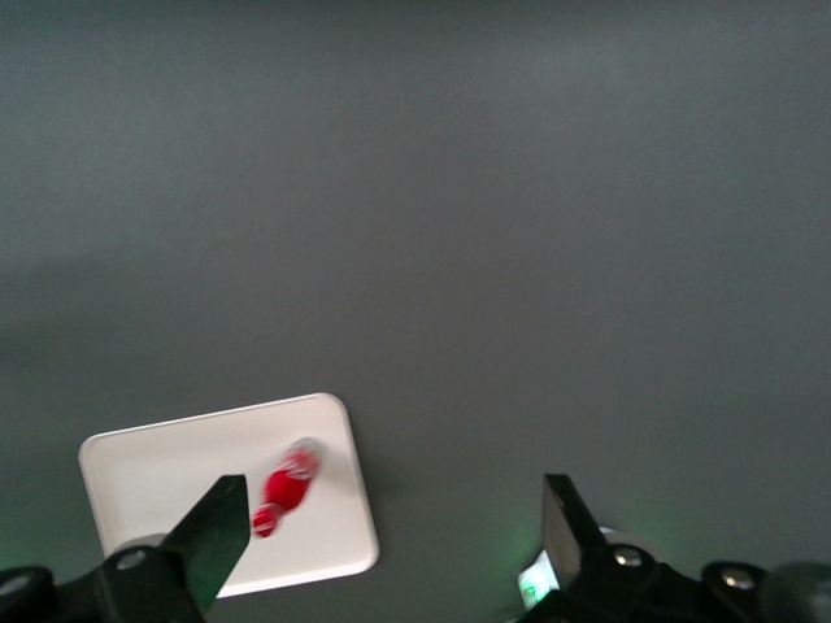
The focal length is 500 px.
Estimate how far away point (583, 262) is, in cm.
65.0
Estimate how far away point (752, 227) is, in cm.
64.2
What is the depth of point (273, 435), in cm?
69.0
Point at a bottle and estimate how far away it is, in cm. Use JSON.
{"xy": [287, 486], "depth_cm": 60.4}
